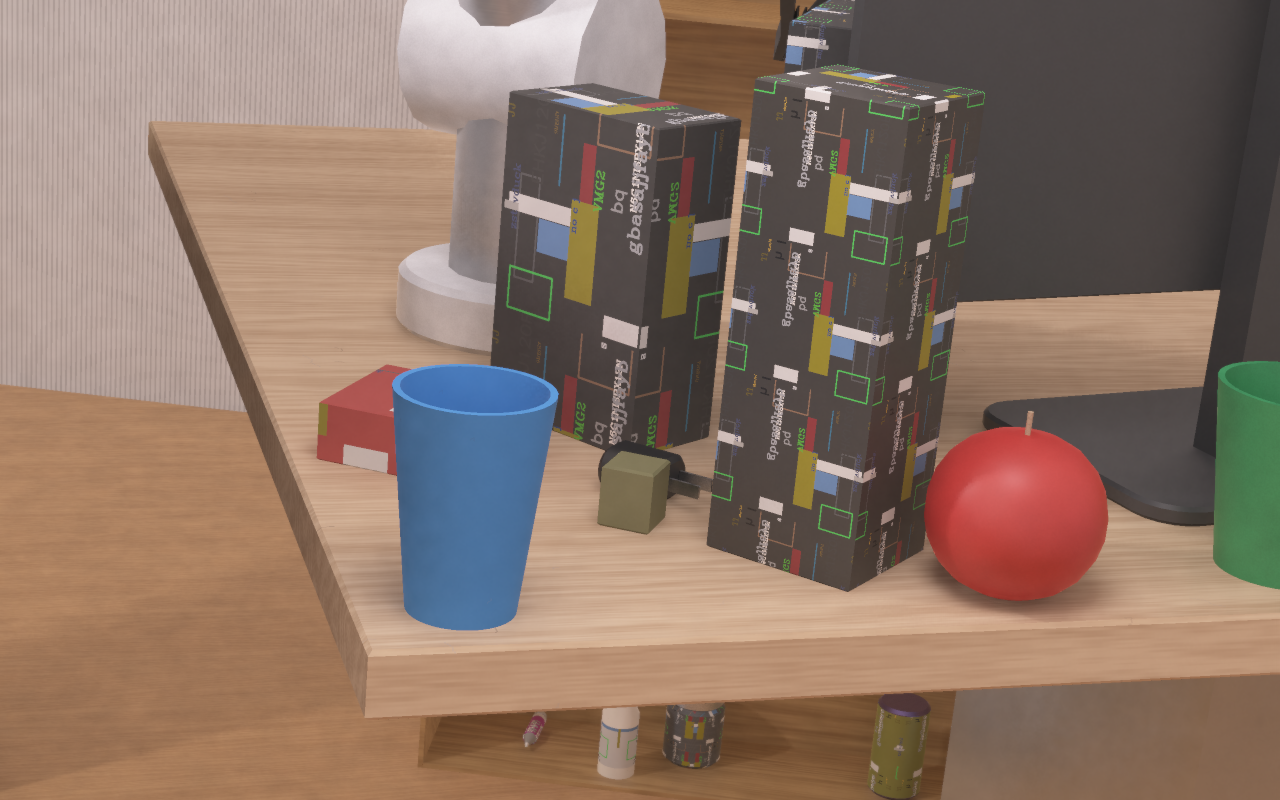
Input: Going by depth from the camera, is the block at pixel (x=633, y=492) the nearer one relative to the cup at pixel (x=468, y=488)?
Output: No.
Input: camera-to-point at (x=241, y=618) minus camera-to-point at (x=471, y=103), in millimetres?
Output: Around 1888 millimetres, I think.
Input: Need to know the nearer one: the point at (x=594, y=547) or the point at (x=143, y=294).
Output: The point at (x=594, y=547) sits closer.
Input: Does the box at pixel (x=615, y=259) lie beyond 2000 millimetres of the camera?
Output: No.
